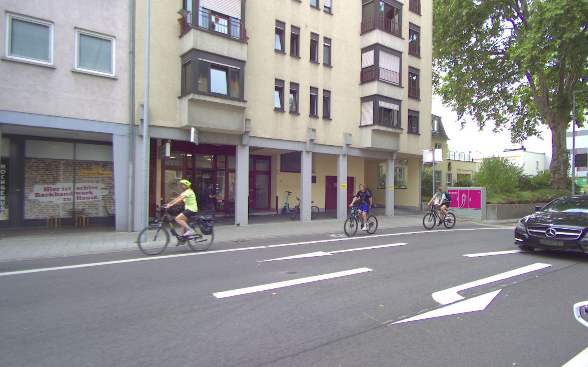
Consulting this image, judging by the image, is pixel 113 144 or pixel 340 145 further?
pixel 340 145

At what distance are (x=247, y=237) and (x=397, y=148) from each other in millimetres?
12290

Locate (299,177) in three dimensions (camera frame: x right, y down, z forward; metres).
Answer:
(0.17, -0.47, 18.26)

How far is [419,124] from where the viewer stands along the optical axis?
19.5 metres

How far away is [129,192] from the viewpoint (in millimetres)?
10743

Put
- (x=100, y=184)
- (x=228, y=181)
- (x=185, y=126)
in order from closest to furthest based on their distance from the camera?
(x=185, y=126) → (x=100, y=184) → (x=228, y=181)

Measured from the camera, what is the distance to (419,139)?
19.5 meters

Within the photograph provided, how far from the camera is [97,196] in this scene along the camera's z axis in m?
12.9

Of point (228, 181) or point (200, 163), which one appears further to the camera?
point (228, 181)

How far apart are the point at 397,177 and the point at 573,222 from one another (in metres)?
21.2

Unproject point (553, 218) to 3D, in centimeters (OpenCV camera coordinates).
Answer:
(605, 73, 708)

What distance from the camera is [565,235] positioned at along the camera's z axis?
6.87 meters

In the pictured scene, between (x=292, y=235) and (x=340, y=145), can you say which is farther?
(x=340, y=145)

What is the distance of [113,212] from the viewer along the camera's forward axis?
10.6 m

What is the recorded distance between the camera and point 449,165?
131 ft

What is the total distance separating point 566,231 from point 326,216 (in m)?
9.70

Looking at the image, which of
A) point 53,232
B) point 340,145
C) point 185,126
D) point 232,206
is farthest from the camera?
point 340,145

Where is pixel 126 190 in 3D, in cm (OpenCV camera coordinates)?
(-603, 16, 1074)

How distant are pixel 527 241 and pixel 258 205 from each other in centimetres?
1276

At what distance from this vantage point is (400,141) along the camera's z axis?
18.5 m

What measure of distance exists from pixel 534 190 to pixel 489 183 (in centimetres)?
448

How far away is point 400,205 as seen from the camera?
2194 cm

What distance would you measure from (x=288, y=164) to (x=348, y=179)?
4515 millimetres
